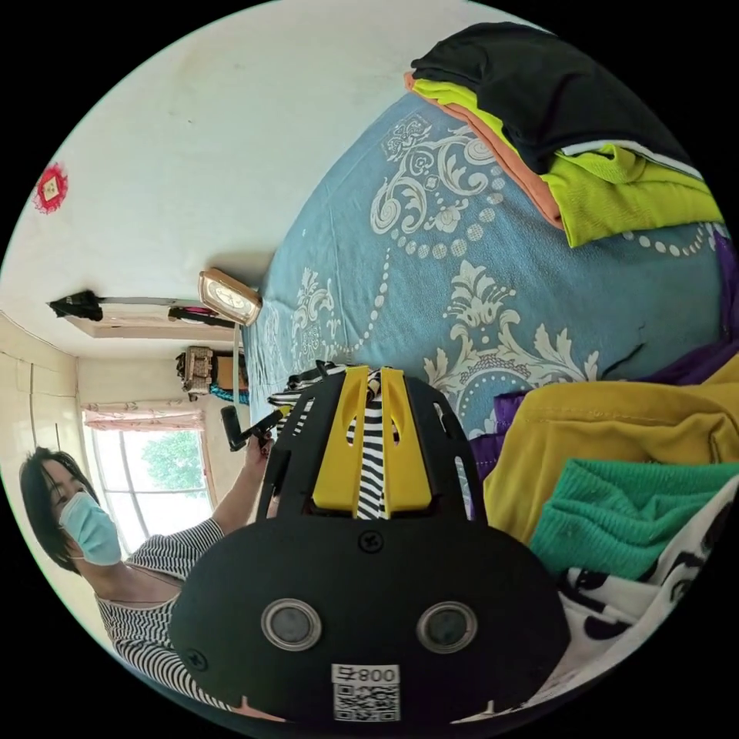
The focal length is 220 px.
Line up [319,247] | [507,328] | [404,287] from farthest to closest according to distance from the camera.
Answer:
[319,247], [404,287], [507,328]

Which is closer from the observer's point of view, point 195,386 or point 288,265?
point 288,265

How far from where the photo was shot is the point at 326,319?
42.9cm

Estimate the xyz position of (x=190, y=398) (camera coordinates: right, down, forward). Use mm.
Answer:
(-2334, 288, 2198)

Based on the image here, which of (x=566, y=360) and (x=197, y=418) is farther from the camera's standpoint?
(x=197, y=418)

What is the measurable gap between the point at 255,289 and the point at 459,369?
1.199 meters

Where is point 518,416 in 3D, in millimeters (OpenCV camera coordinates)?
(86, 24, 108)

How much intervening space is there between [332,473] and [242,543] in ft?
0.117

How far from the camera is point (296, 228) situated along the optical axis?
0.583 m

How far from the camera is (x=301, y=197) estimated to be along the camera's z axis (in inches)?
20.24

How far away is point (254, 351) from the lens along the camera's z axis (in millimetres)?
1090

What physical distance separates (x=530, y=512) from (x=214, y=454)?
384.0 centimetres

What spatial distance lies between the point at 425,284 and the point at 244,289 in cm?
99.8

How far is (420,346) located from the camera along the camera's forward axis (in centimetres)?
24.0

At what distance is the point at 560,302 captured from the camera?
125 millimetres

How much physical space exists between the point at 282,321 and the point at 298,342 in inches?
6.71

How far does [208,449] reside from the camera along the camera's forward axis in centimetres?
266.0

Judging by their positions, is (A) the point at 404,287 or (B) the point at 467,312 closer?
(B) the point at 467,312

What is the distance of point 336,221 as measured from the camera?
39.1cm

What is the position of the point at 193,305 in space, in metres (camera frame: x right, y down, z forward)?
(-1.161, -0.459, 1.081)

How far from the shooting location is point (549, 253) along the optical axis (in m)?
0.125

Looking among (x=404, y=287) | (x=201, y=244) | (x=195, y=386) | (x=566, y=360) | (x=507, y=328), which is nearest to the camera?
(x=566, y=360)

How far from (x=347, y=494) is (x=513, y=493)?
8.9cm
